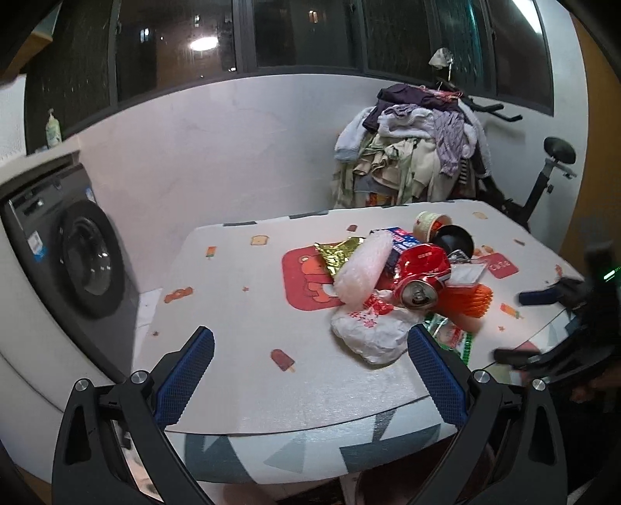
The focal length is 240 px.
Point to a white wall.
<232, 147>

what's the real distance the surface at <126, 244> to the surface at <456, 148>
About 1.647 m

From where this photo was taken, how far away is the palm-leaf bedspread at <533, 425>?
I can't spot any palm-leaf bedspread.

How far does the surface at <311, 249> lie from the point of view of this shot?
About 0.500 m

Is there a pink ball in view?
No

